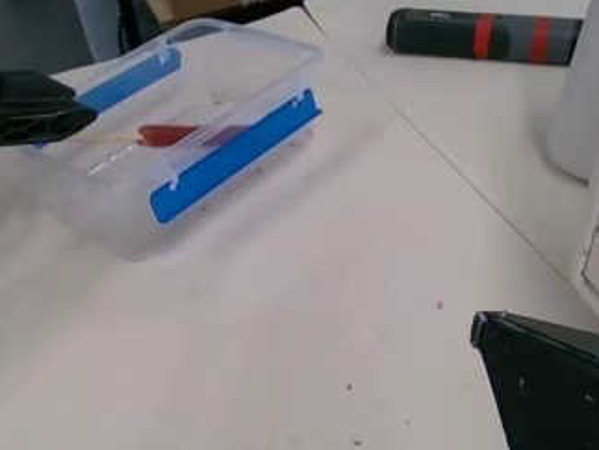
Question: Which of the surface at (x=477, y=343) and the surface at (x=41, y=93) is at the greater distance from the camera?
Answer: surface at (x=41, y=93)

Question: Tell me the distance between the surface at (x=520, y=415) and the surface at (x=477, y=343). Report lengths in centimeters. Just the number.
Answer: 1.4

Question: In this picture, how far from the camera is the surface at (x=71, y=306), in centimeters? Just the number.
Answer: 42.4

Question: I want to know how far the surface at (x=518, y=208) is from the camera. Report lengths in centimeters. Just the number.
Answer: 44.9

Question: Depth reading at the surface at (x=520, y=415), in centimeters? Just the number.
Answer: 9.4

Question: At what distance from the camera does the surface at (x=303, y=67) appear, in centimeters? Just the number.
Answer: 49.6

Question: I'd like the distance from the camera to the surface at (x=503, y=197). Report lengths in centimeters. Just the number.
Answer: 45.8

